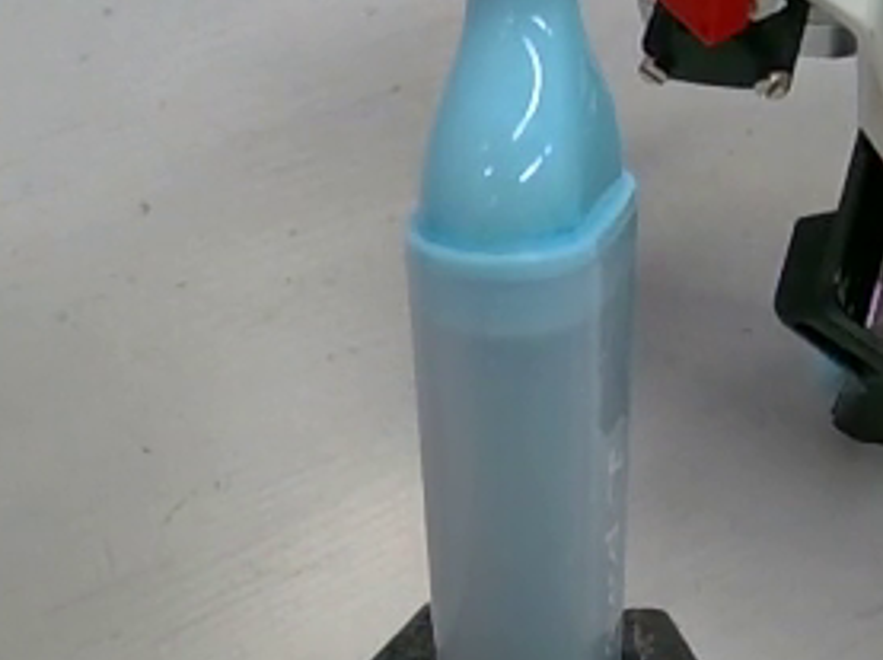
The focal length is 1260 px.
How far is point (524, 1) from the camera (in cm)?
8.1
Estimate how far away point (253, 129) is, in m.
0.319
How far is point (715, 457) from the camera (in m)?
0.331
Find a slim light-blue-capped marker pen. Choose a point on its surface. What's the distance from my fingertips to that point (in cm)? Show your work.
Where the fingertips would meet: at (546, 634), depth ≈ 14.9 cm
Slim light-blue-capped marker pen: at (527, 218), depth ≈ 8.4 cm
Ahead = object depth − fingertip depth = 8.4 − 14.9 = -6.5 cm
Right of the fingertips ≈ 0.1 cm
Down from the fingertips ≈ -3.5 cm
Total distance = √(ahead² + right² + down²) = √((-6.5)² + 0.1² + (-3.5)²) = 7.4 cm
